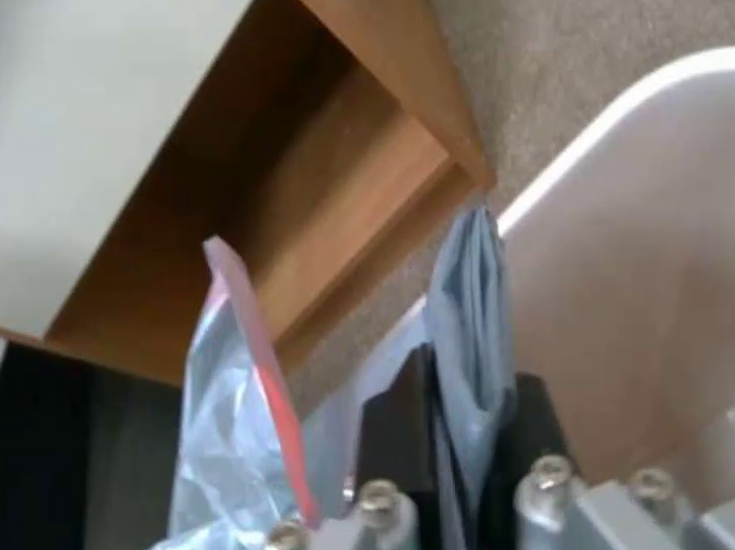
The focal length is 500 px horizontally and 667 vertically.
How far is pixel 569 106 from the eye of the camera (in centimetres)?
51.1

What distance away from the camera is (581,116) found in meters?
0.50

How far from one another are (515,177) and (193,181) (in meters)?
0.49

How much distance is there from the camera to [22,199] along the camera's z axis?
419 millimetres

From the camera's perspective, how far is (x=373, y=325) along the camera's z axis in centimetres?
63.5

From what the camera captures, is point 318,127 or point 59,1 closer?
point 59,1

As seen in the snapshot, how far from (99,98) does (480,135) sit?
38.5cm

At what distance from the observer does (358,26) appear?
0.43 m

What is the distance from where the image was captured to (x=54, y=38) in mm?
344

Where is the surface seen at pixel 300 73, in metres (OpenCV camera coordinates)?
(-0.092, -0.212, 0.727)

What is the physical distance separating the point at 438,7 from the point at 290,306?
354 mm

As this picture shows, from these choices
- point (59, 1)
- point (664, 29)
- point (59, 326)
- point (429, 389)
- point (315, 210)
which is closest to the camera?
point (429, 389)

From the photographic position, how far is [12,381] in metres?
0.57

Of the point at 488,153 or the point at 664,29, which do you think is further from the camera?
the point at 488,153

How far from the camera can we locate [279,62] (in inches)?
29.96

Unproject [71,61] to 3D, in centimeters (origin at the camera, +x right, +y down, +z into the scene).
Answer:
(-19.4, -10.6, 35.6)

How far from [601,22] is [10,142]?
1.716 ft

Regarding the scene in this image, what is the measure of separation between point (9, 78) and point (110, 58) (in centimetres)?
6.1

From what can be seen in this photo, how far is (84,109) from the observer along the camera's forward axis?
1.244ft

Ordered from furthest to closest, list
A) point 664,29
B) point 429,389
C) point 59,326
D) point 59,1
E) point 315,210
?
point 315,210 → point 59,326 → point 664,29 → point 59,1 → point 429,389

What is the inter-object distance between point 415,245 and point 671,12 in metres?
0.32

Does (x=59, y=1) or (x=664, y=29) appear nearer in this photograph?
(x=59, y=1)

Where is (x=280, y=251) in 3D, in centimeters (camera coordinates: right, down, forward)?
(-11.0, -2.2, 66.5)
